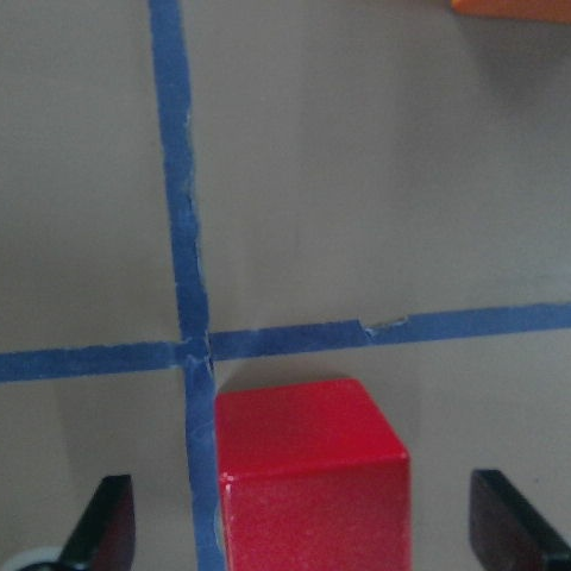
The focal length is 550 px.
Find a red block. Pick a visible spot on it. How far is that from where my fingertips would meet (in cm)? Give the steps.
Where the fingertips would meet: pixel (296, 485), depth ≈ 16.0 cm
Red block: pixel (315, 464), depth ≈ 14.2 cm
Forward = object depth − fingertip depth = 14.2 − 16.0 = -1.8 cm
Right of the fingertips ≈ 0.4 cm
Down from the fingertips ≈ -1.2 cm
Total distance = √(forward² + right² + down²) = √((-1.8)² + 0.4² + (-1.2)²) = 2.2 cm
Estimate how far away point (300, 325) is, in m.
0.181
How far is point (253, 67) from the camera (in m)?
0.161
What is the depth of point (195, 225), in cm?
17.0
